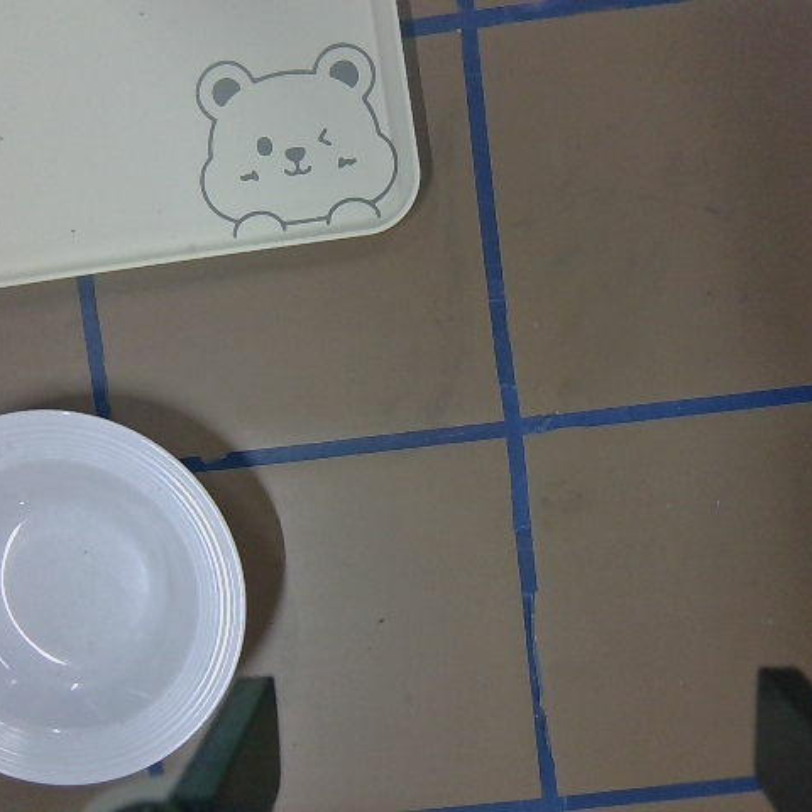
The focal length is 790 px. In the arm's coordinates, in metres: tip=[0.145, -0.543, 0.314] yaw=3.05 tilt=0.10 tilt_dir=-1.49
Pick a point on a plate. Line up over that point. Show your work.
Plate: at (75, 576)
Spot straight below the gripper: (484, 491)
Offset right in the picture ~ -0.254 m
Offset up in the picture ~ -0.047 m
Picture right, in the arm's axes = (cos(yaw), sin(yaw)) = (cos(3.05), sin(3.05)) = (-0.996, 0.091)
Picture up, in the arm's axes = (-sin(yaw), cos(yaw)) = (-0.091, -0.996)
Move = offset right * picture right + offset up * picture up = -0.254 * (-0.996, 0.091) + (-0.047) * (-0.091, -0.996) = (0.257, 0.024) m
New position = tip + move = (0.145, -0.543) + (0.257, 0.024) = (0.402, -0.519) m
Length of the move = sqrt(0.257**2 + 0.024**2) = 0.258 m
Already lined up (within 0.02 m)? 0.258 >= 0.02, so no
